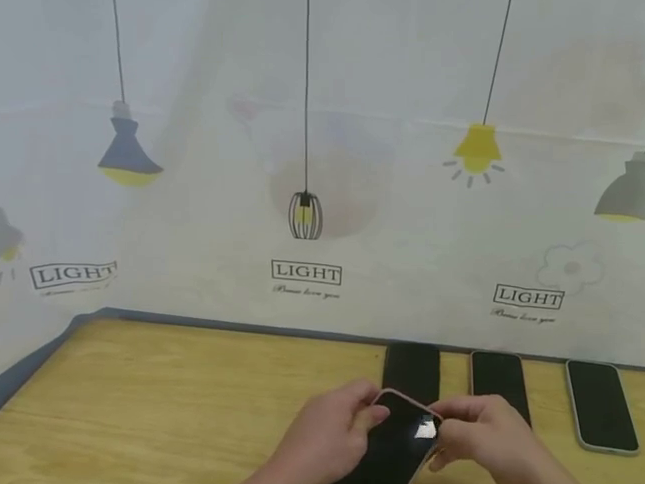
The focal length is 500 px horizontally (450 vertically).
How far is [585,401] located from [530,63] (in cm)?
46.2

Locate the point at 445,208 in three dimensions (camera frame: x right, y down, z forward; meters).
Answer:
(0.147, -0.045, 0.585)

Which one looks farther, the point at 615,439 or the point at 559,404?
the point at 559,404

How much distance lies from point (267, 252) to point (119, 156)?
199 millimetres

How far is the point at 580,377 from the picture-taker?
62.5 centimetres

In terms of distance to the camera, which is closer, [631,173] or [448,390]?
[631,173]

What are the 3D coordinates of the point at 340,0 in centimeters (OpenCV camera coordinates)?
(1.9, -25.7, 49.2)

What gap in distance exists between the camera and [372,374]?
65.5 cm

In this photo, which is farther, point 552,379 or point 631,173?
point 552,379

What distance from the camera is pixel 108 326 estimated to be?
79.0 cm

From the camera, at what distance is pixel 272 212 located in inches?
24.79

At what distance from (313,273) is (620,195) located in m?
0.40

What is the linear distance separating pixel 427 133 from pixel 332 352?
1.154 ft

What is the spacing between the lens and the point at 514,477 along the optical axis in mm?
378

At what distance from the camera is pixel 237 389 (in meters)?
0.65

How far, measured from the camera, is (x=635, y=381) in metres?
0.61

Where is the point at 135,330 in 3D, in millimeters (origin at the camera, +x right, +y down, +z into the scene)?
(-257, 139, 775)

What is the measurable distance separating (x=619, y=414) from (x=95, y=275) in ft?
2.25

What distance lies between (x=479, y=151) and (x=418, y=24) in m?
0.16

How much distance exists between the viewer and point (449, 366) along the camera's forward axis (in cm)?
66.9

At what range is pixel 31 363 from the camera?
691 millimetres
